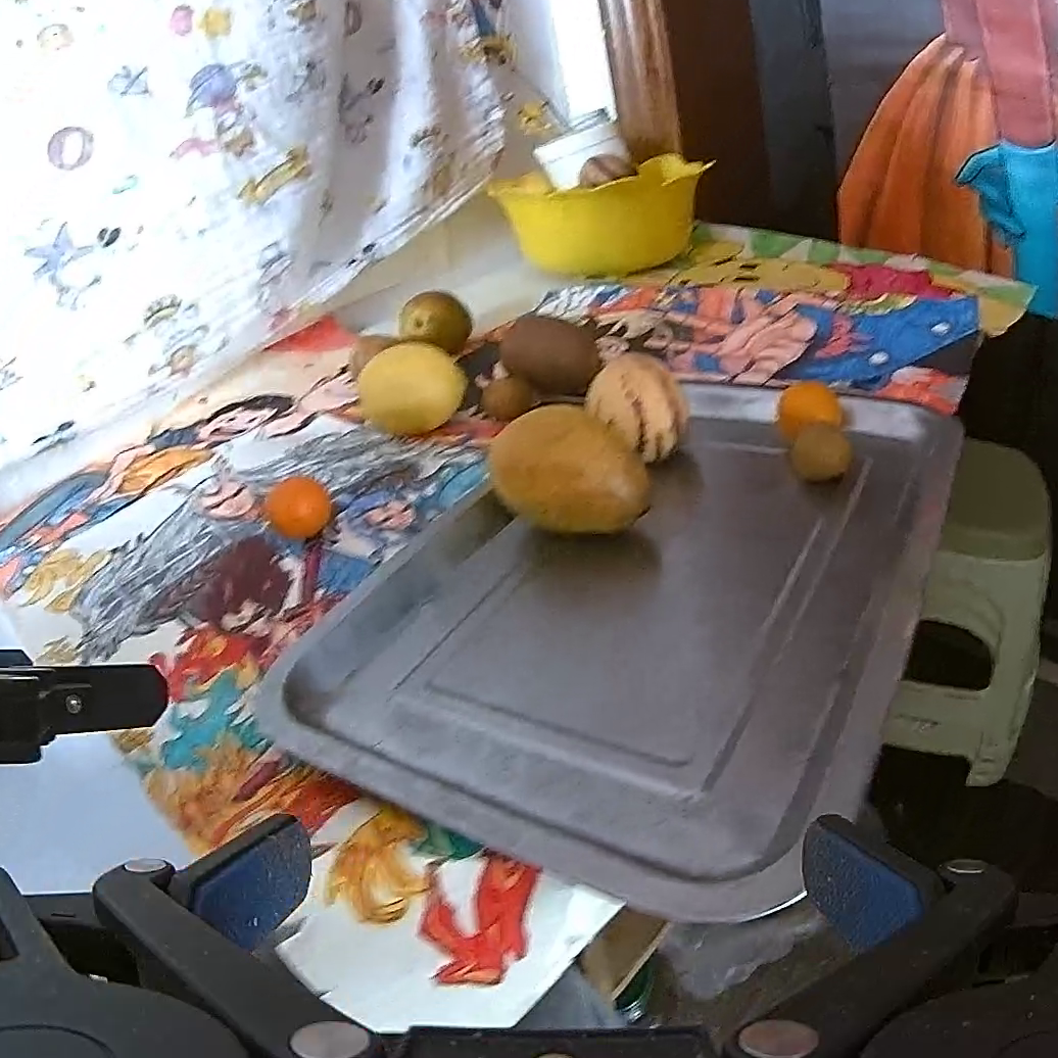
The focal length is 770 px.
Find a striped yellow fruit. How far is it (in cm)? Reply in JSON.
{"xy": [635, 396], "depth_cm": 34.3}
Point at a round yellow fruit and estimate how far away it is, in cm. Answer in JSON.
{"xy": [414, 387], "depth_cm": 41.1}
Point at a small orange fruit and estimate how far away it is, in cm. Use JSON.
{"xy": [294, 507], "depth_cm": 34.9}
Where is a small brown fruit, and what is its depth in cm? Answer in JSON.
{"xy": [822, 451], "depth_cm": 31.5}
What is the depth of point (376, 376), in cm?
41.2
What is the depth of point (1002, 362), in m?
0.807
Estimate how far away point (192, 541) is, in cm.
36.1
